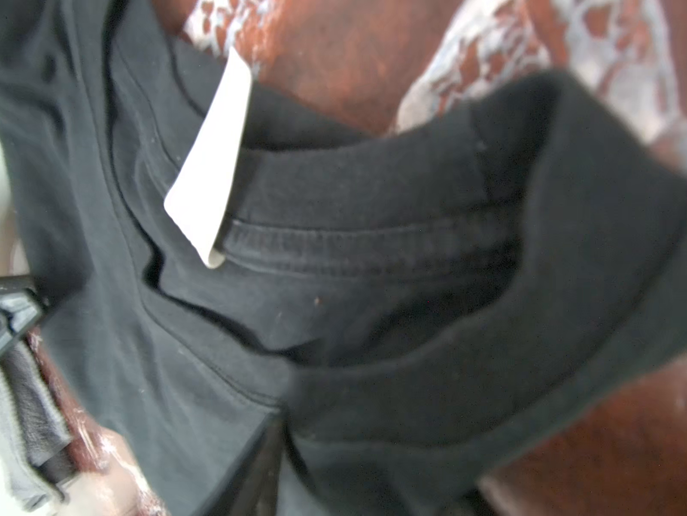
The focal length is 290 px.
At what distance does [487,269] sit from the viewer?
0.072 m

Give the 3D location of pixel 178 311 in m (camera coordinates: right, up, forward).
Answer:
(-0.067, -0.020, 0.119)

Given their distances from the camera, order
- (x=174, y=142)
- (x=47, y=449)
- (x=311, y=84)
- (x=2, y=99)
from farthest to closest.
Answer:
(x=47, y=449) > (x=2, y=99) > (x=174, y=142) > (x=311, y=84)

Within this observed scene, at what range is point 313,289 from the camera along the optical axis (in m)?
0.093

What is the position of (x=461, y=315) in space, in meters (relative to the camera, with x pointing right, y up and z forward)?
(0.031, -0.014, 0.077)

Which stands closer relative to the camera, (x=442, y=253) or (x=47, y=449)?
(x=442, y=253)

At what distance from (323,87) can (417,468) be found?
102 mm

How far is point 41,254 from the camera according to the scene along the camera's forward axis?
172mm

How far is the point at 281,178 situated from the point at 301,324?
0.045 meters

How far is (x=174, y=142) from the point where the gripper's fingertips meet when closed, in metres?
0.112

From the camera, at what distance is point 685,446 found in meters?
0.061

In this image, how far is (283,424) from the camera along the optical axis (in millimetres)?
88

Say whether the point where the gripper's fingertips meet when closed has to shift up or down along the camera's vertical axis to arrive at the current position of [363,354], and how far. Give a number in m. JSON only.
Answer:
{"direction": "up", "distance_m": 0.023}

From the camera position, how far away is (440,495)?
0.067m

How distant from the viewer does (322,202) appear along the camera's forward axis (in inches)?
3.34

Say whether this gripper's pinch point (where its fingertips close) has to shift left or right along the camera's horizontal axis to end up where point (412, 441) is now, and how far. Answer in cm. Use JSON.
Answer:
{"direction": "right", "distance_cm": 1.9}

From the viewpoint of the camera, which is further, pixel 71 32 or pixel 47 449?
pixel 47 449

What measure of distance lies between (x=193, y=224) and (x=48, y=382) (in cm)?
40.1

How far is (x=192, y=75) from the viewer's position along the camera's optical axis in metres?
0.107

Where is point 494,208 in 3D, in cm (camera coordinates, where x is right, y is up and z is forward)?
(3.6, 1.1, 6.9)

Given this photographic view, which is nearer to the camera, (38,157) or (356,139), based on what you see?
(356,139)

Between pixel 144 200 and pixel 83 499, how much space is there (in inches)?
17.70

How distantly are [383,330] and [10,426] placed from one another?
0.490 meters

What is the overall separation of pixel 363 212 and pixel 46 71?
0.604ft

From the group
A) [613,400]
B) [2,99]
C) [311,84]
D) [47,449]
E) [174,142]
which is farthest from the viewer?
[47,449]

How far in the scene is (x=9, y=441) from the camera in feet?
1.115

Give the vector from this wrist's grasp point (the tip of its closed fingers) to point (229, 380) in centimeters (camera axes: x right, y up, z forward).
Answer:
(-4.5, 0.6, 2.1)
